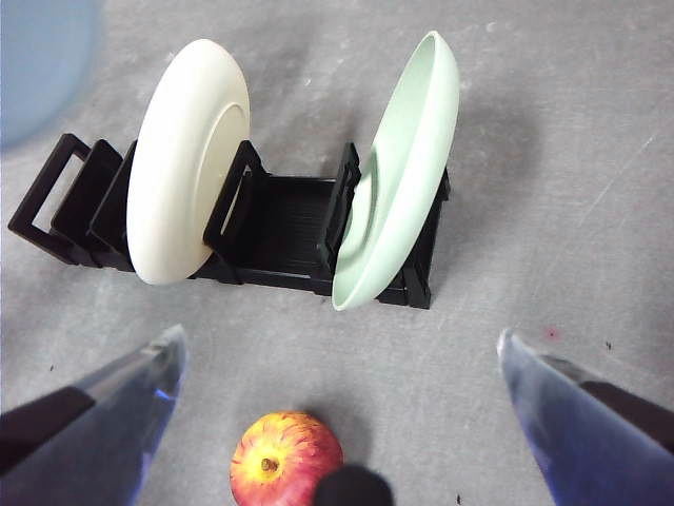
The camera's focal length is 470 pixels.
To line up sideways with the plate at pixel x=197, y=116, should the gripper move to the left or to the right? left
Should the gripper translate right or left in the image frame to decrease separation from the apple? left
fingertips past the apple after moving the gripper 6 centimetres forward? Nope.
